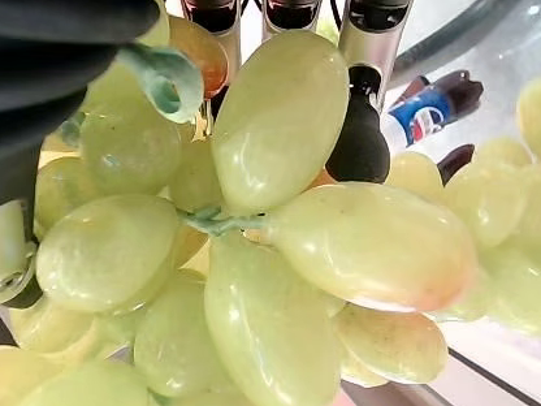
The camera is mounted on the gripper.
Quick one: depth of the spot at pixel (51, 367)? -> 91 mm.
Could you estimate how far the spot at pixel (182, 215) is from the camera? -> About 100 mm.
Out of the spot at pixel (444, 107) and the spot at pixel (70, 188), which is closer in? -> I'd say the spot at pixel (70, 188).
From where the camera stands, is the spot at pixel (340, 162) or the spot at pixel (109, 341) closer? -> The spot at pixel (109, 341) is closer to the camera.
